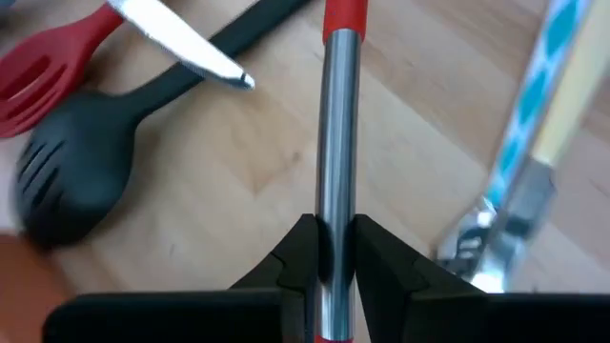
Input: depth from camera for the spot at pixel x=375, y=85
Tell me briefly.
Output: Estimated at 163 mm.
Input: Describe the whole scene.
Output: A black gripper holds a silver rod with red at its ends over a light wooden surface. Blurry utensils lie around it, including a red one and a black slotted one on the left, and a teal-and-white patterned handle on the right.
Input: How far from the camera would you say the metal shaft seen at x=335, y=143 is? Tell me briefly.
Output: Depth: 99 mm.
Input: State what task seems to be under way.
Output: The gripper seems to be picking up or moving a metal rod-shaped object among some utensils.
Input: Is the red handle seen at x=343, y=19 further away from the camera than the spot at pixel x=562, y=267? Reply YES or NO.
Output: NO.
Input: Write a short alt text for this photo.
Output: A black gripper holds a shiny metal rod with a red end above a wooden surface scattered with utensils.
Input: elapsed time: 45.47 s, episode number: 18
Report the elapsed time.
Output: The elapsed time is 45.47 s.
